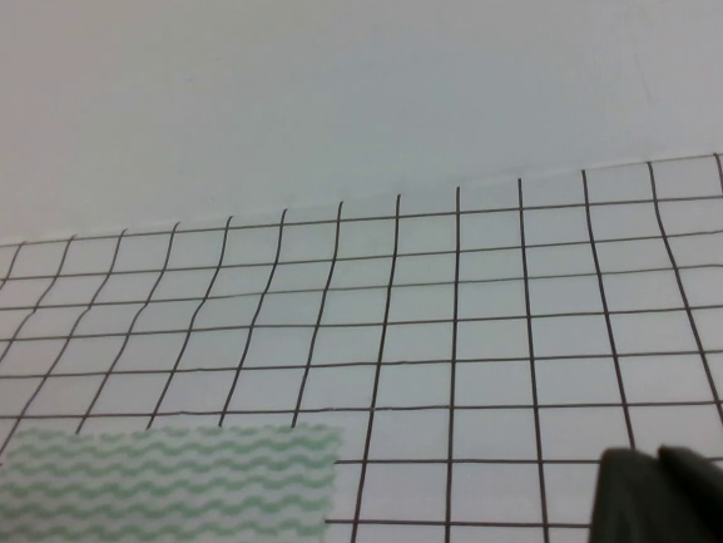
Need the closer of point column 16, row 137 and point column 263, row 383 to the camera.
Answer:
It looks like point column 263, row 383 is nearer.
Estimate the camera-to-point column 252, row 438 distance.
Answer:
47.7 cm from the camera.
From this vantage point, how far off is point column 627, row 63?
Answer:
60.0 cm, roughly.
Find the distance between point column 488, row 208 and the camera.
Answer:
64.0 cm or so.
